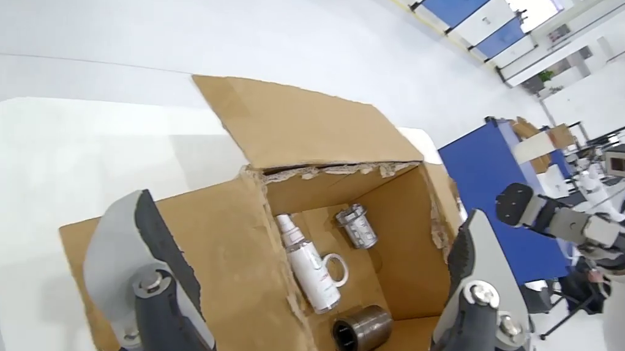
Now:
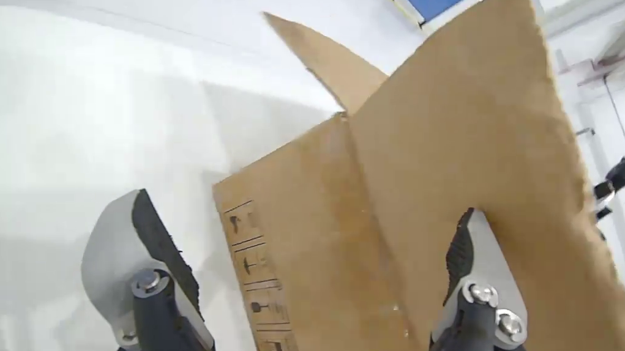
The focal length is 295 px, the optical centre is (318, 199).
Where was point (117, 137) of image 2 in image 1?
[101, 194]
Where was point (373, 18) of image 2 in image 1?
[394, 33]
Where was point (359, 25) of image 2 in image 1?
[379, 43]
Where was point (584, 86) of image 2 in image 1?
out of view
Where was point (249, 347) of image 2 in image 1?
out of view
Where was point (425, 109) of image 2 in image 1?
moved
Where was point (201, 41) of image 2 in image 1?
hidden
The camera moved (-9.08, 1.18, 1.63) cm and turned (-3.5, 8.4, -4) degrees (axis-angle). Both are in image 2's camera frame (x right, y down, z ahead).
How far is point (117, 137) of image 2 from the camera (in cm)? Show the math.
In image 1: (101, 194)
Lens distortion: too large to triangulate
Estimated depth ≈ 23.2 cm
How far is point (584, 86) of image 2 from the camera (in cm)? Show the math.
In image 1: out of view, so can't triangulate
Estimated depth ≈ 587.5 cm
